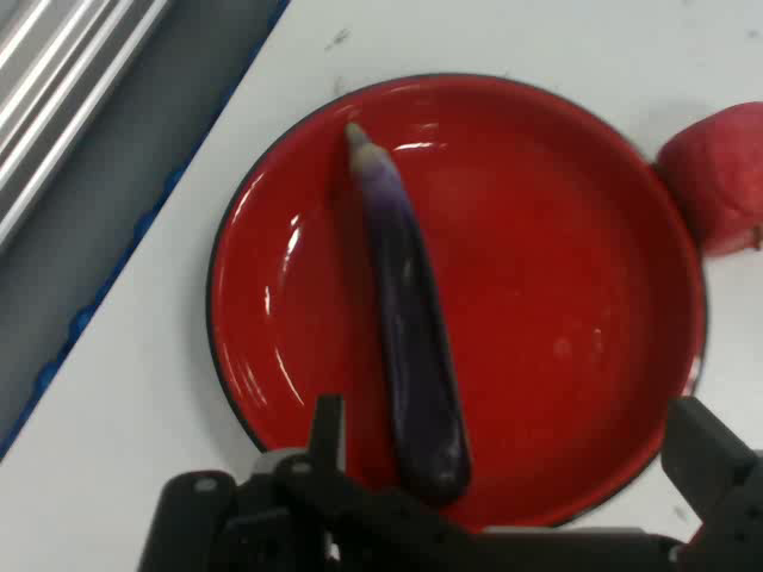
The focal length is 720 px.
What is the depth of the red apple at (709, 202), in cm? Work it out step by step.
True span ≈ 7.0 cm
Edge pixels: (709, 117), (709, 256)
Span in pixels = 256 - 117 = 139 px
Distance from the camera = focal length × true span / span in pixels = 720 × 7.0 / 139 = 36.3 cm
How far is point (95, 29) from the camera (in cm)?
42.5
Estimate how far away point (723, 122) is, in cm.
35.8
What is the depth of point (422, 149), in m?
0.40
